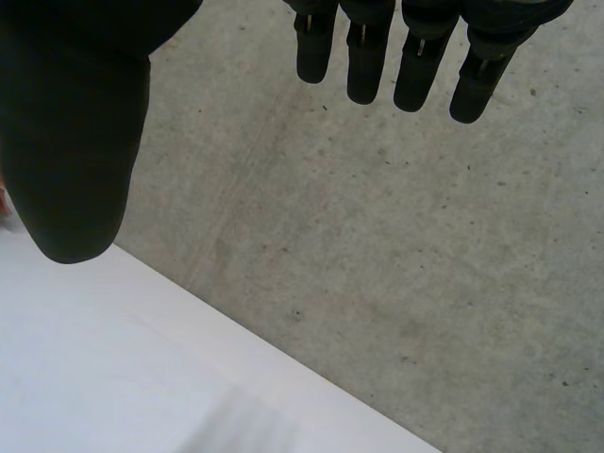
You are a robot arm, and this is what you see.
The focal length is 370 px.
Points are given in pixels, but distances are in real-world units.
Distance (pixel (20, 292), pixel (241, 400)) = 314 mm
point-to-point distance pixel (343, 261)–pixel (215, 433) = 346 mm
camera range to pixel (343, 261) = 662 mm
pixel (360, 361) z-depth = 661 mm
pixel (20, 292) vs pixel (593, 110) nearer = pixel (20, 292)
